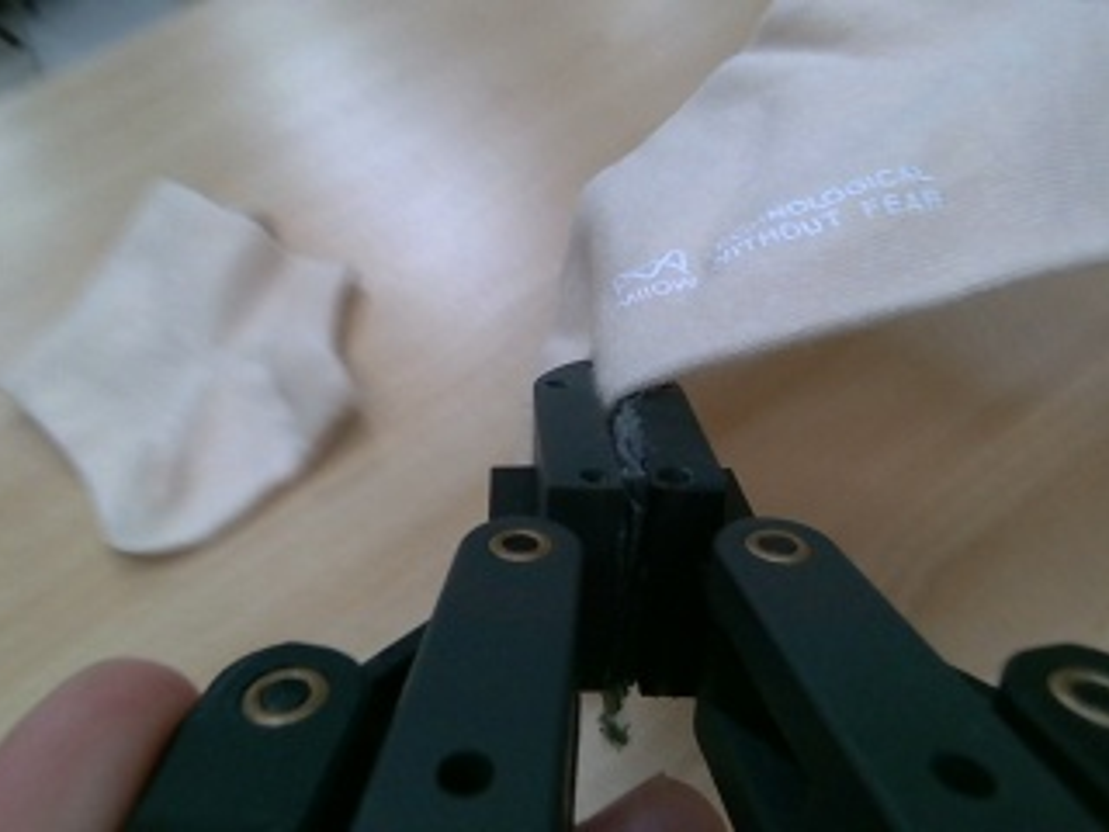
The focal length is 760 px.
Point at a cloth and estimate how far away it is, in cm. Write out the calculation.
Position in the image: (181, 386)
Edges: (90, 496), (288, 255)
Span in the image = sqrt((288 - 90)**2 + (496 - 255)**2) = 312 px
Real span ~ 8.5 cm
Depth = focal length * real span / span in the image = 760 * 8.5 / 312 = 20.7 cm
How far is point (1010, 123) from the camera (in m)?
0.087
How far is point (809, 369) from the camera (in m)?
0.163
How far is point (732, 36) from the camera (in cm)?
25.4
